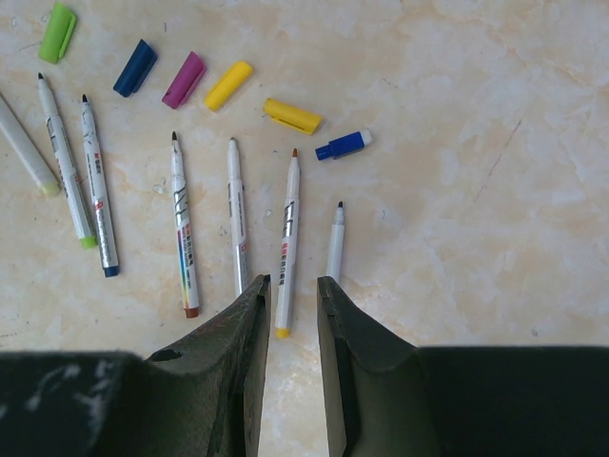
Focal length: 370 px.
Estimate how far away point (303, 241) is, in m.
0.272
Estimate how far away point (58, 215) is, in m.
0.279
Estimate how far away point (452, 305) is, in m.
0.269
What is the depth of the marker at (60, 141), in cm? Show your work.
True span ≈ 13.3 cm
Edge pixels: (42, 75), (89, 248)
Apparent span = sqrt((89 - 42)^2 + (248 - 75)^2) = 179 px
Depth = focal length * true span / apparent span = 370 * 13.3 / 179 = 27.5 cm
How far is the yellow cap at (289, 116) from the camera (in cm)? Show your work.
True span ≈ 4.0 cm
Edge pixels: (264, 107), (317, 126)
Apparent span = sqrt((317 - 264)^2 + (126 - 107)^2) = 56 px
Depth = focal length * true span / apparent span = 370 * 4.0 / 56 = 26.4 cm
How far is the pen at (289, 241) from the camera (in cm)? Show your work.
True span ≈ 13.4 cm
Edge pixels: (282, 337), (296, 149)
Apparent span = sqrt((296 - 282)^2 + (337 - 149)^2) = 189 px
Depth = focal length * true span / apparent span = 370 * 13.4 / 189 = 26.2 cm
